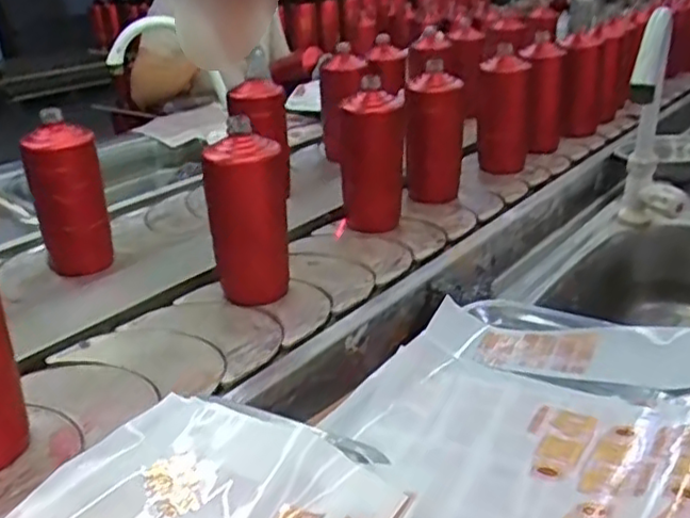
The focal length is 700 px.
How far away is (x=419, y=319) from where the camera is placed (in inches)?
29.82

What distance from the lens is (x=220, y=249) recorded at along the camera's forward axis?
2.463ft

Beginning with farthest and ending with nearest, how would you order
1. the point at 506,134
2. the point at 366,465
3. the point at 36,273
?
1. the point at 506,134
2. the point at 36,273
3. the point at 366,465

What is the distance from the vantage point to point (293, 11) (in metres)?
2.009

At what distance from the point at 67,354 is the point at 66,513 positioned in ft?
0.843

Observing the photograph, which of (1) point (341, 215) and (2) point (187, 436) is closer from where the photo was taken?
(2) point (187, 436)

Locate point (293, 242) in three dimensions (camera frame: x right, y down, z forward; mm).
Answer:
(-67, -21, 906)

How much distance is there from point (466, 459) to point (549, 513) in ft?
0.259

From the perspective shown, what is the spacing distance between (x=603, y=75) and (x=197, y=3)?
3.110 ft

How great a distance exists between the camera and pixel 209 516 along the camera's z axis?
1.445 feet

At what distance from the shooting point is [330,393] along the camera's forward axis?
2.185 feet

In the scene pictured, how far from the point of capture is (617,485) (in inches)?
19.31

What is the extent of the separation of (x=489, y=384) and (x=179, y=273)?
13.26 inches

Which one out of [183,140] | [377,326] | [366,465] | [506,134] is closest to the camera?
[366,465]

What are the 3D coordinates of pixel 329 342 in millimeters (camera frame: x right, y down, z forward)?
(-14, 78, 657)

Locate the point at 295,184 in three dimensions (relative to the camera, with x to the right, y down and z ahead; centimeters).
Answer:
(-8.3, -12.3, 116.8)

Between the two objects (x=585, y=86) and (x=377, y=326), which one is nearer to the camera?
(x=377, y=326)

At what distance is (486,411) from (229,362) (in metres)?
0.236

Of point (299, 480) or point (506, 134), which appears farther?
point (506, 134)

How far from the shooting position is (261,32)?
1.679 meters

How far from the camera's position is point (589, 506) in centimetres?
47.9

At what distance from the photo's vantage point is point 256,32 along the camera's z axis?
1.671m

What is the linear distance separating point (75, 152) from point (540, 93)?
0.711 m
